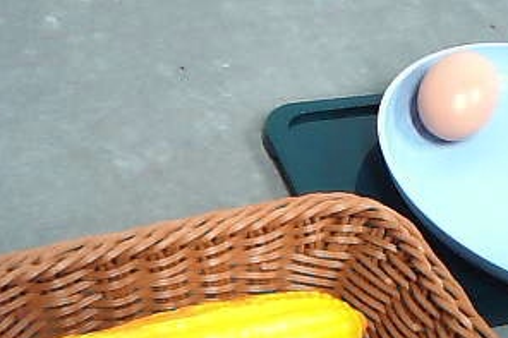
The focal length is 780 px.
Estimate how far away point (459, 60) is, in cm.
44.6
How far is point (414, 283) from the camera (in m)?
0.311
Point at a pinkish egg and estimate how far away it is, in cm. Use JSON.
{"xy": [459, 88], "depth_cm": 43.3}
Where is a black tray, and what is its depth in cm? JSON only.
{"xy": [321, 141], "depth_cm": 44.5}
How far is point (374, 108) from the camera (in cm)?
47.2
